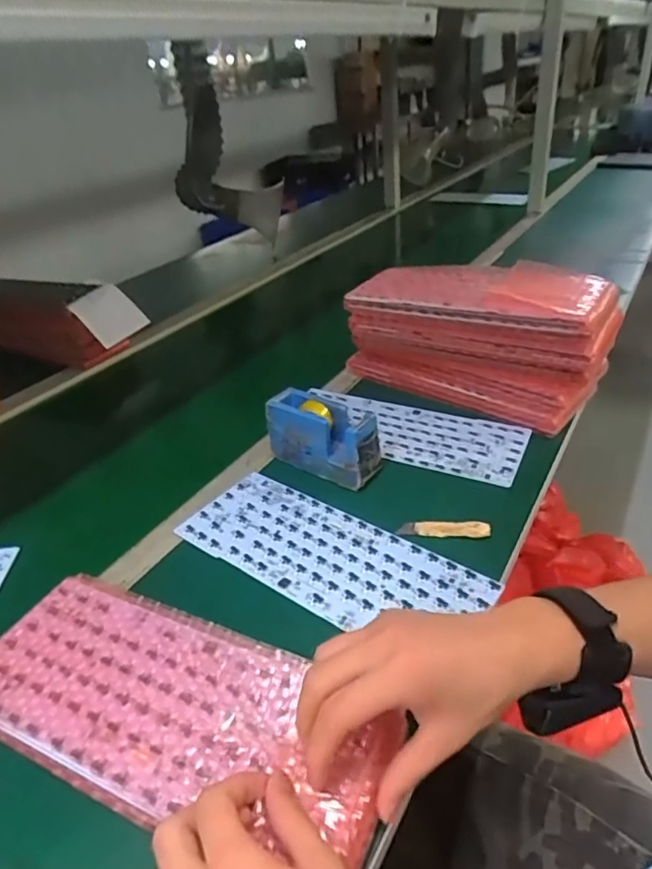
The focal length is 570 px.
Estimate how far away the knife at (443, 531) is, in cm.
57.2
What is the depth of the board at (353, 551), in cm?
55.7
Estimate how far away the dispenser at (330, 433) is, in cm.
65.8
